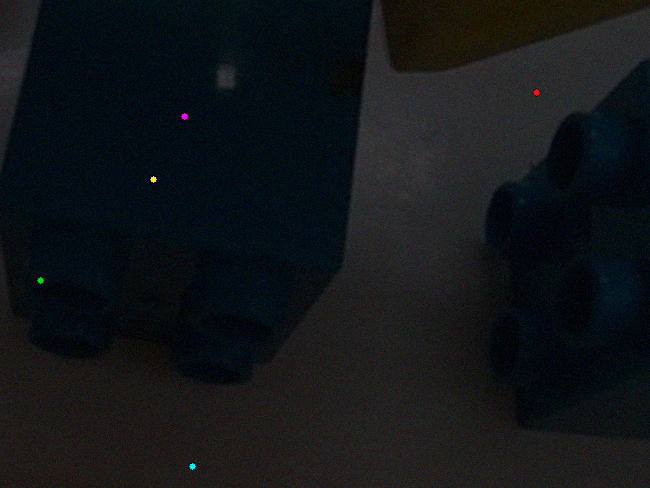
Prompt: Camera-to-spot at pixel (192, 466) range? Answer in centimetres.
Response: 11

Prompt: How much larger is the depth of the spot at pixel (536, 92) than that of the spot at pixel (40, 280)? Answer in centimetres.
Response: 6

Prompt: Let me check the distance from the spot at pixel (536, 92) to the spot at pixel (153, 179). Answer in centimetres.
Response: 7

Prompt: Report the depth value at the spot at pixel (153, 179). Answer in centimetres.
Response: 9

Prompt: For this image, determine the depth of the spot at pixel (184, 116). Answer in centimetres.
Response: 9

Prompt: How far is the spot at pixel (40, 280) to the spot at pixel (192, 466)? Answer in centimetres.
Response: 3

